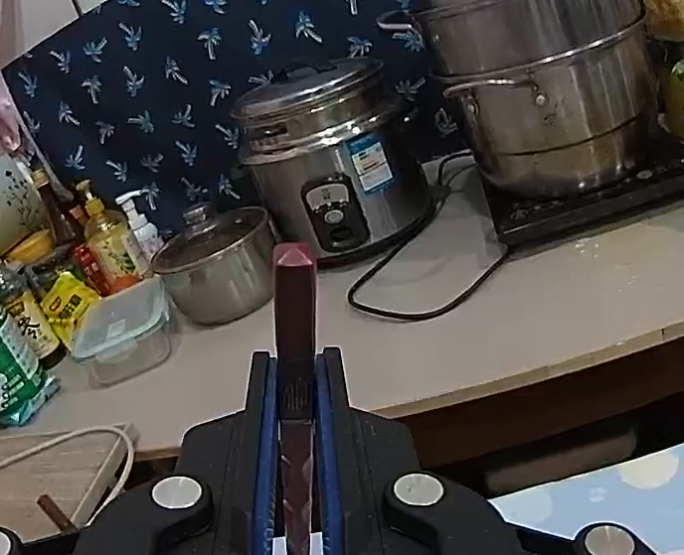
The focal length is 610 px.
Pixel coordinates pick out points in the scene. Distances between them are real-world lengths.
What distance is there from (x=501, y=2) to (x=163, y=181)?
81.2 cm

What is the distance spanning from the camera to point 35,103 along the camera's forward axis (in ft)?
3.63

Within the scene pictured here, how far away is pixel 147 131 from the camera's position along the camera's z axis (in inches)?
44.50

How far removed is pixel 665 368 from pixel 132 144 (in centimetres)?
101.2

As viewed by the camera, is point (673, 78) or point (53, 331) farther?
point (53, 331)

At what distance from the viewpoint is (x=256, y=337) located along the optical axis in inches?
31.25

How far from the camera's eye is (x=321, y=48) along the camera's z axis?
0.99m

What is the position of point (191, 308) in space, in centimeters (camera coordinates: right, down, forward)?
(-21.1, 4.5, 85.1)

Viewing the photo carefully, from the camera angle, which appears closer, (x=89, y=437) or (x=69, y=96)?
(x=89, y=437)

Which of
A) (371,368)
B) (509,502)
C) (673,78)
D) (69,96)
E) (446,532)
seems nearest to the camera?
(446,532)

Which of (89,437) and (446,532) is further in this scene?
(89,437)

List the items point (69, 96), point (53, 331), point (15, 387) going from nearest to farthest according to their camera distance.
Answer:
point (15, 387) < point (53, 331) < point (69, 96)

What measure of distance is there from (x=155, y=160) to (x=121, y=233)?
225 mm

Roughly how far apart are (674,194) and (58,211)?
983 millimetres

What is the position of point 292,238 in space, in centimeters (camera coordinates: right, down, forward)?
(-7.0, -5.5, 88.0)

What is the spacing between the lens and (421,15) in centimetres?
68.2

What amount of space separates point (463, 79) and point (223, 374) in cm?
45.4

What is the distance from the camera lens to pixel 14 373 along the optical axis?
78.0cm

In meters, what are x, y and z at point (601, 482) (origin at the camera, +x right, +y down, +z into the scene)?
(0.203, 0.162, 0.432)

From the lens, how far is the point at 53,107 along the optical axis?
1.11m

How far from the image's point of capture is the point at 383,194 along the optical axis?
829 millimetres

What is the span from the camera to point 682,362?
0.66 meters

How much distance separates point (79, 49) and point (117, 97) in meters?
0.12
